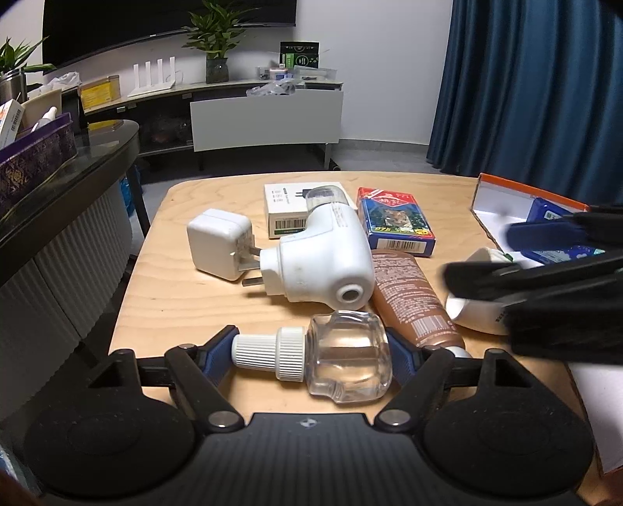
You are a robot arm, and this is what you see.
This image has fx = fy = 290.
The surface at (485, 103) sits 102.9 centimeters from the camera.
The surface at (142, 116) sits 93.4 centimeters from the camera.
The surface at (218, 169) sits 126.4 centimeters from the camera.
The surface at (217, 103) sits 88.7 centimeters from the camera.
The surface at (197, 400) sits 6.6 centimeters from the camera.
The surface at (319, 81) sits 101.7 centimeters from the camera.
